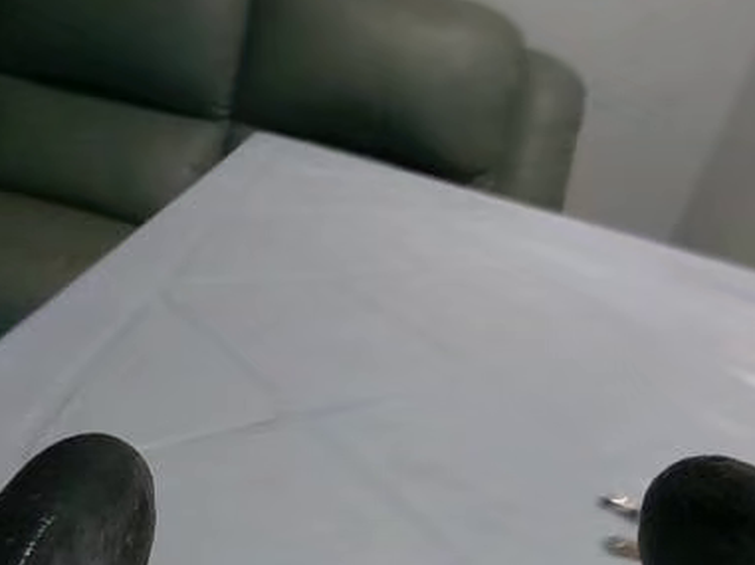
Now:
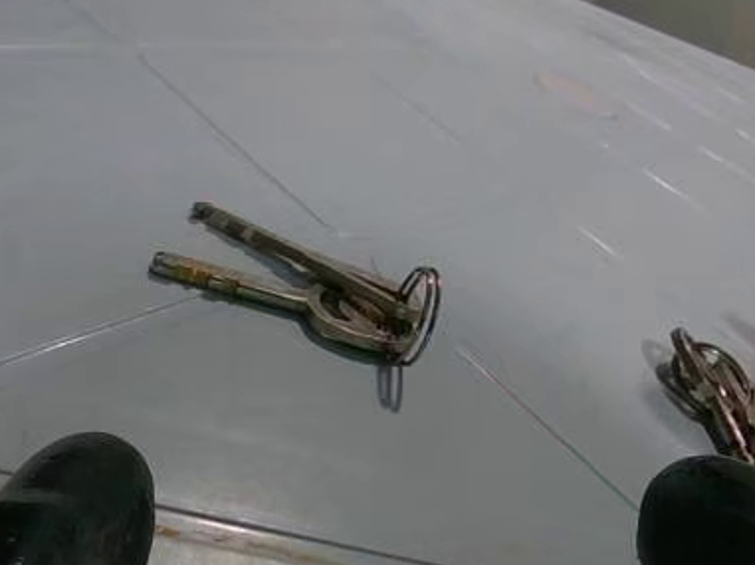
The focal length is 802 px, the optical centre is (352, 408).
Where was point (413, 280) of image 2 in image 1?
hidden
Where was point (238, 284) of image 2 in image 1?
hidden
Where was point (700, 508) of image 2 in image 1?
on the gripper
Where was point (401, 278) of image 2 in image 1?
hidden
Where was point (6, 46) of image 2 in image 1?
[420, 384]
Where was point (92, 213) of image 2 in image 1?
[552, 511]
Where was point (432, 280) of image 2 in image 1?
out of view
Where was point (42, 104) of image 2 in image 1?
[470, 429]
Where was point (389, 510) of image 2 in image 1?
out of view
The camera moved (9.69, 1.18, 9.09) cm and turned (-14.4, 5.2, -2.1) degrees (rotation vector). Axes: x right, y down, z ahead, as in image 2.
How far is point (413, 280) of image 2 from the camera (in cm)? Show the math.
In image 1: hidden, so can't triangulate
Depth by eye ≈ 19.5 cm
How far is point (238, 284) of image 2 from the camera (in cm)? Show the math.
In image 1: hidden, so can't triangulate
Depth by eye ≈ 16.8 cm
